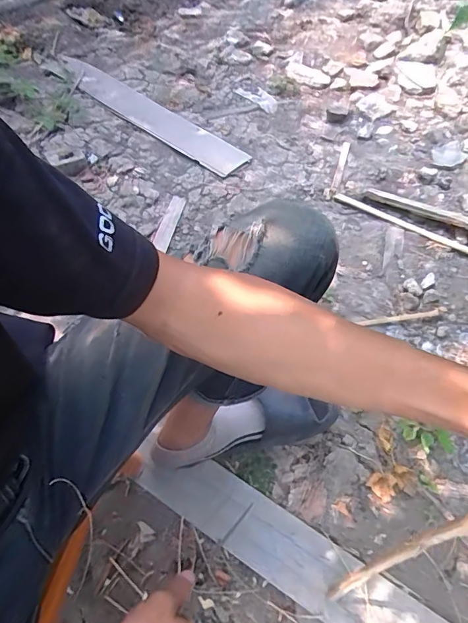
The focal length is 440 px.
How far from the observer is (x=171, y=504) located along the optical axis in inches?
30.26

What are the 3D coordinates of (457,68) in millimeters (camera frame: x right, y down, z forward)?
(696, -758, 1354)

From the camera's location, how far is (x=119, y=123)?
1308 mm

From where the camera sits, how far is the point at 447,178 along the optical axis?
1.18 m

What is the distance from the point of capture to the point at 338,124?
1317 millimetres

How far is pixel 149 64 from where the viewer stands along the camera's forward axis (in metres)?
1.49

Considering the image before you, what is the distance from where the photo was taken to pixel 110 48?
5.083 ft

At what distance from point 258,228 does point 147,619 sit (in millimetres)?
369

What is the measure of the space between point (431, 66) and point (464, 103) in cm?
18.3

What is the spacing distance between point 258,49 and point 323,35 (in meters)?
0.24

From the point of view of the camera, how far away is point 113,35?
1641 mm

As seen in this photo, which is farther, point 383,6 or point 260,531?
point 383,6

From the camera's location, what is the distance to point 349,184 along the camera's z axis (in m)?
1.18

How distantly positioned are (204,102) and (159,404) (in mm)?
1179

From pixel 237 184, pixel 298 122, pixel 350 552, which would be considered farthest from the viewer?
pixel 298 122

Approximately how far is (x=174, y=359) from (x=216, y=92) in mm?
1197

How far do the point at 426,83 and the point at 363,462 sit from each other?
1.18 metres

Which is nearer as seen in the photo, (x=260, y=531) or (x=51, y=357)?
(x=51, y=357)

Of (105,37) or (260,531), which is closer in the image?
(260,531)

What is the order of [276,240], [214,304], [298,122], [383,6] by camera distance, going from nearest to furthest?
1. [214,304]
2. [276,240]
3. [298,122]
4. [383,6]

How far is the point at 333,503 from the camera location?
0.78 m

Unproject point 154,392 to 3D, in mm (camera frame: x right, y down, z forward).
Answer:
(-88, 89, 481)

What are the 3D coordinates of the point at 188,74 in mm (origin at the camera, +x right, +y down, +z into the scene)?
(-149, -783, 1437)
